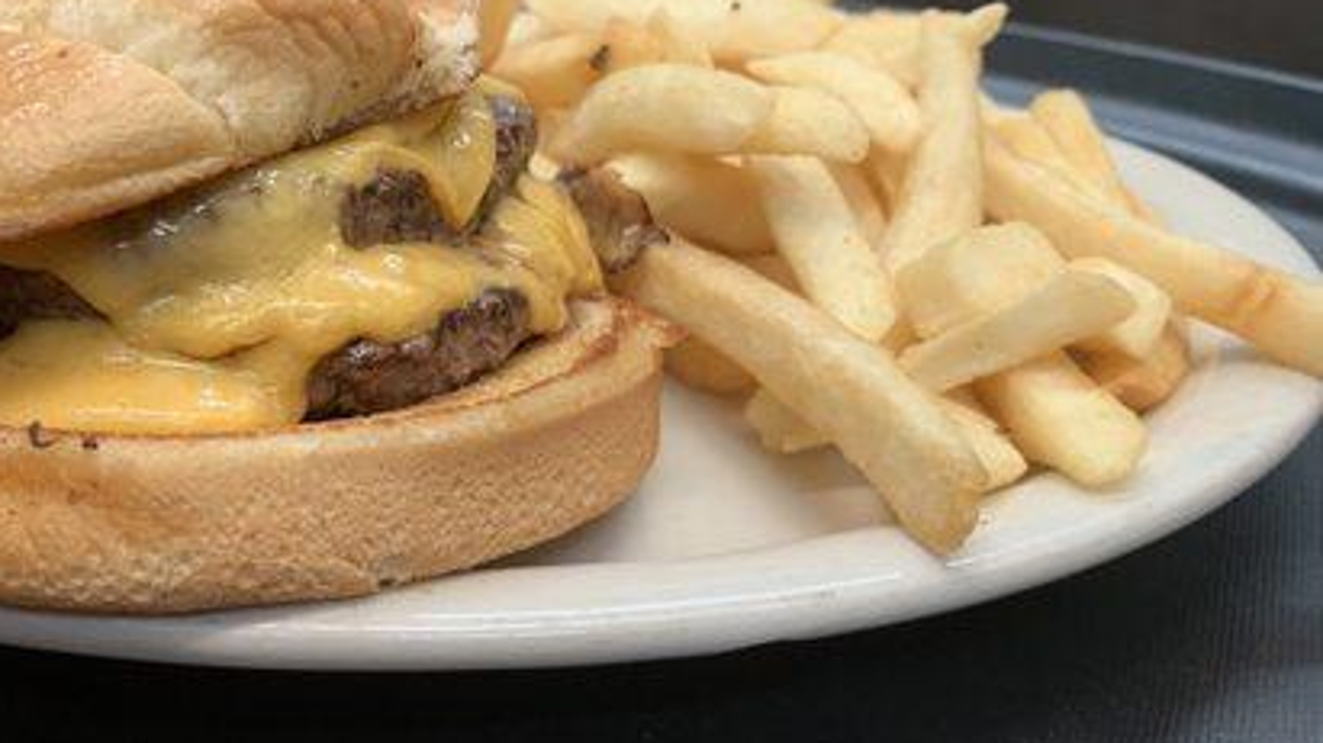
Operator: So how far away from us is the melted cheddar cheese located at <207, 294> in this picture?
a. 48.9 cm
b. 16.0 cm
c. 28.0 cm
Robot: c
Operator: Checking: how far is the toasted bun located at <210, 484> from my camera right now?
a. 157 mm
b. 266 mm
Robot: b
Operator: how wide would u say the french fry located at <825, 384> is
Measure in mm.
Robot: 12 mm
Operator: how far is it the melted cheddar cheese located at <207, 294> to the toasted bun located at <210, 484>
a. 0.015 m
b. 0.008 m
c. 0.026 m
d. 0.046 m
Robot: c
